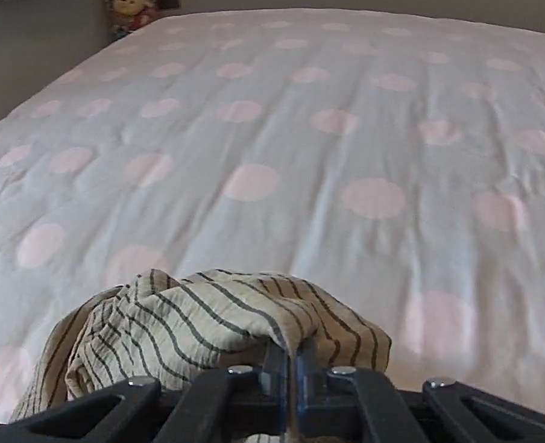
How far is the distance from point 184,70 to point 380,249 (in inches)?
24.28

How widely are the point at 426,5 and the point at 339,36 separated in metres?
0.996

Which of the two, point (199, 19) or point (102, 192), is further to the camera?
point (199, 19)

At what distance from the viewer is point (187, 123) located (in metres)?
0.689

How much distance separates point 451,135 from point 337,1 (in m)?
1.475

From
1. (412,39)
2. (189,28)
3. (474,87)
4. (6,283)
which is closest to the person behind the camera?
(6,283)

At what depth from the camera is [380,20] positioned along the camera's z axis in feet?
3.526

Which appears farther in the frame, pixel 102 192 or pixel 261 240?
pixel 102 192

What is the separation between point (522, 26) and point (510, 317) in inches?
67.81

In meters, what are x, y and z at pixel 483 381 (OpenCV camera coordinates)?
(0.167, 0.127, 0.318)

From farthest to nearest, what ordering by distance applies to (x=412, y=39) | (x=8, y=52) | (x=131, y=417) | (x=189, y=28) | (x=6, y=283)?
1. (x=8, y=52)
2. (x=189, y=28)
3. (x=412, y=39)
4. (x=6, y=283)
5. (x=131, y=417)

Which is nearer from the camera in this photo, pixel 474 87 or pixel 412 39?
pixel 474 87

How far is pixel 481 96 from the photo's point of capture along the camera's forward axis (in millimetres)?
702

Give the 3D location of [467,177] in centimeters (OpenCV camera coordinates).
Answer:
(24.0, -5.6, 52.6)

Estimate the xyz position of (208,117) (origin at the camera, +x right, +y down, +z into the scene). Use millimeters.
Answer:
(-99, -161, 692)

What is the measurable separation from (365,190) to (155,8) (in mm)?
2095

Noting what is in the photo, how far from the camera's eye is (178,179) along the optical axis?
573 mm

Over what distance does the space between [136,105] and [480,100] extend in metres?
0.592

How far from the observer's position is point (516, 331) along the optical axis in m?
0.350

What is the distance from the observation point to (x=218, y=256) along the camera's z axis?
18.10 inches

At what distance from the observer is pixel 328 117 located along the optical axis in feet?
2.182

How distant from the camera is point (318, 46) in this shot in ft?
3.024

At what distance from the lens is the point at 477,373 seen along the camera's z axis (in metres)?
0.326
